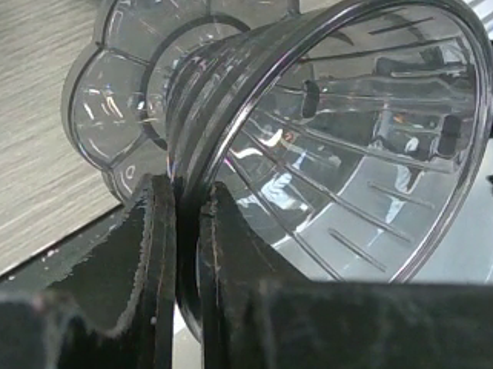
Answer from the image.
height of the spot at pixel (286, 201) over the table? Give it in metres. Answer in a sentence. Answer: Its height is 0.21 metres.
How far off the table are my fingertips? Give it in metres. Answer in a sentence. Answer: The tips are 0.23 metres up.
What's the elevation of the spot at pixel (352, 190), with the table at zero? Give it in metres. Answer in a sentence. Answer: Its height is 0.23 metres.
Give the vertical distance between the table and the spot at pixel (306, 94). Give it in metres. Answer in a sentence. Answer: Its height is 0.21 metres.
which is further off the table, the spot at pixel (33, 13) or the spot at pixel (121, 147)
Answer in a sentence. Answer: The spot at pixel (121, 147) is higher.
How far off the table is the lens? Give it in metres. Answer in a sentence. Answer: The camera is at 0.33 metres.
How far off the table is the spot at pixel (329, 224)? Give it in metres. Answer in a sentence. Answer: It's 0.22 metres up.
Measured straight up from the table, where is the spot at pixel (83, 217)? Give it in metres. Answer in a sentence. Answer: It's 0.00 metres up.
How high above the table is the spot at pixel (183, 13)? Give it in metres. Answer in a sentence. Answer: Its height is 0.17 metres.
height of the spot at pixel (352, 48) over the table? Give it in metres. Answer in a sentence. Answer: Its height is 0.23 metres.
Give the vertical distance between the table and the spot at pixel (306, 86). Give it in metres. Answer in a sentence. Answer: It's 0.21 metres up.
